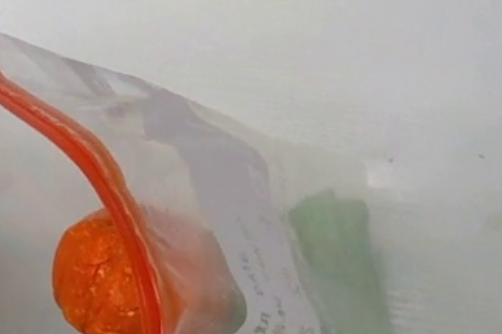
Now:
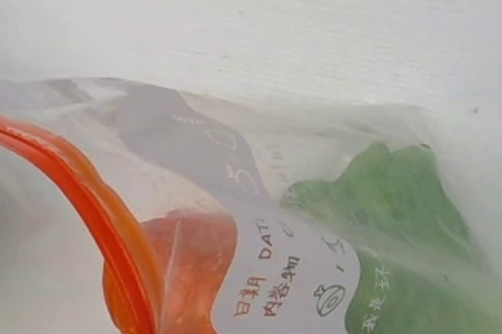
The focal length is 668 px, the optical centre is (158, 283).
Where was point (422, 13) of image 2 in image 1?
[339, 82]
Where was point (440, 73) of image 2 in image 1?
[359, 131]
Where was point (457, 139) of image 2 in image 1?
[378, 186]
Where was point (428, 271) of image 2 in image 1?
[361, 300]
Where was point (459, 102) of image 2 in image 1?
[376, 155]
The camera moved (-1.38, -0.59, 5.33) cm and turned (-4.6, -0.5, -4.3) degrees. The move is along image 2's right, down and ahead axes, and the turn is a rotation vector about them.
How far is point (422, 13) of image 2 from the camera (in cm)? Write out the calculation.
Same point in image 1: (339, 82)
Lens distortion: small
Corrected for the turn = (339, 82) rotated by (4.6, 0.5, 4.3) degrees = (367, 36)
Shift in x = 367 - 422 = -55 px
Pixels from centre = 367 - 158 = 209 px
Depth = (focal length · move right - pixels from centre · move ahead) / shift = (668 · (-1.38) - 209 · 5.33) / (-55) = (-921.84 - 1113.97) / (-55) = -2035.81 / (-55) = 37.0 cm
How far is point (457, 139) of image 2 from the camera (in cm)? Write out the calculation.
Same point in image 1: (378, 186)
Lens distortion: small
Corrected for the turn = (378, 186) rotated by (4.6, 0.5, 4.3) degrees = (396, 148)
Shift in x = 396 - 457 = -61 px
Pixels from centre = 396 - 158 = 238 px
Depth = (focal length · move right - pixels from centre · move ahead) / shift = (668 · (-1.38) - 238 · 5.33) / (-61) = (-921.84 - 1268.54) / (-61) = -2190.38 / (-61) = 35.9 cm
